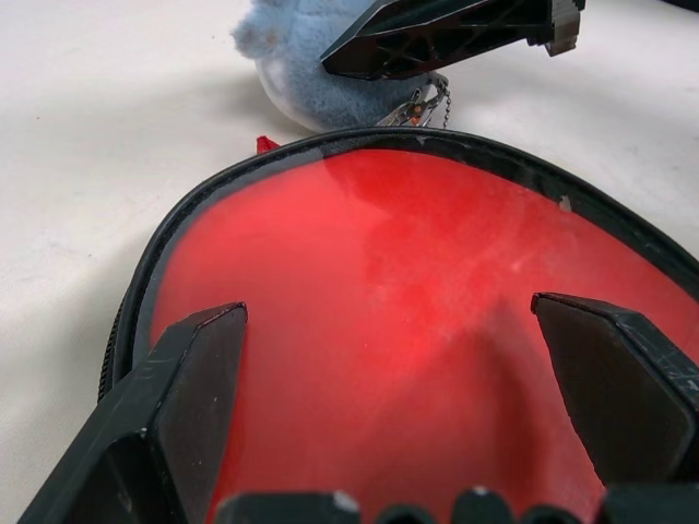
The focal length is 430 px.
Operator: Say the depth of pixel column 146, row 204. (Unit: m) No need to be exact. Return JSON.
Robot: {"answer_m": 0.15}
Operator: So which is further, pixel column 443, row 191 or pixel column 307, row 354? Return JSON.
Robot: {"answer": "pixel column 443, row 191"}
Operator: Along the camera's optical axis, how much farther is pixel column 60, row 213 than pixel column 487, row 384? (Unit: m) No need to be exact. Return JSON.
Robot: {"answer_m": 0.04}
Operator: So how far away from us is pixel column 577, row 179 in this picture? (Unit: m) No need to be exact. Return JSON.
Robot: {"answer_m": 0.15}
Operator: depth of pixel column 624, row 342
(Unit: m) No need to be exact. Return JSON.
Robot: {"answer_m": 0.07}
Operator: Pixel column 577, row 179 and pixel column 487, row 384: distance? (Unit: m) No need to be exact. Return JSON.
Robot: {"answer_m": 0.08}
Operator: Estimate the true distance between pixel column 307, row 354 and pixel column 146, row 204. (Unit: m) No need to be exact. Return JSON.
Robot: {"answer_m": 0.09}
